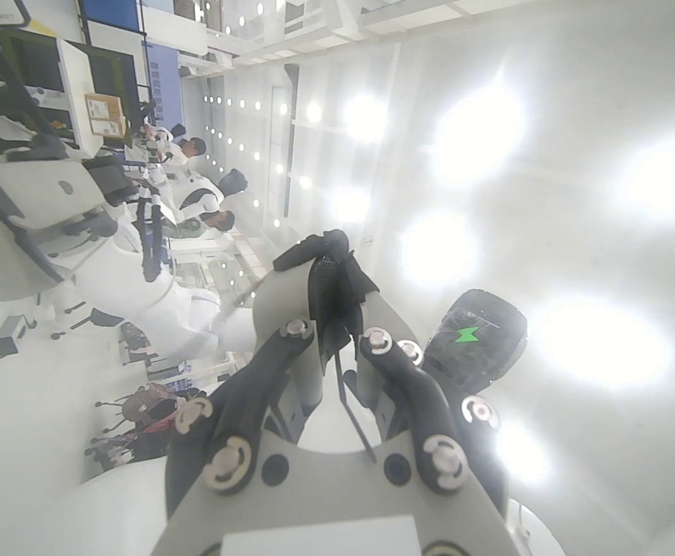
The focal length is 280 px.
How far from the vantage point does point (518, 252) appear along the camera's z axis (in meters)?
3.517

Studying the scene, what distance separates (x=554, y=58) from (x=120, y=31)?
18.948ft

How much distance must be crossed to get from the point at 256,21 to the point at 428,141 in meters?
4.416

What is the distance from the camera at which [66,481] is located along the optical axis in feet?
8.328

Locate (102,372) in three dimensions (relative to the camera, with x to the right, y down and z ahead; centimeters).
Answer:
(-280.6, 112.2, 350.5)

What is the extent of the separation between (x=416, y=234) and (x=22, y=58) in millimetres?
4270

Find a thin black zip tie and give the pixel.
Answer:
(359, 429)

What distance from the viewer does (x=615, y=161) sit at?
2.805 m

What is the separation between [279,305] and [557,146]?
4.259 m

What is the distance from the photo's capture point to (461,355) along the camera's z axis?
0.567 metres

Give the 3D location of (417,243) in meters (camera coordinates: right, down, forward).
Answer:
(1.307, -0.567, 4.527)

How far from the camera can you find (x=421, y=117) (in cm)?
422.5

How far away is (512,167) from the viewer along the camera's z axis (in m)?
3.474

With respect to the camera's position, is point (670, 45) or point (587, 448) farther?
point (587, 448)

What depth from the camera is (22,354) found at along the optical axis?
6.867 feet

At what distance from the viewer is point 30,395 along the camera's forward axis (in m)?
2.150

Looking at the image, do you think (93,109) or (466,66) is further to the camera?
(466,66)

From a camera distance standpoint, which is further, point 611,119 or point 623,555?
point 623,555
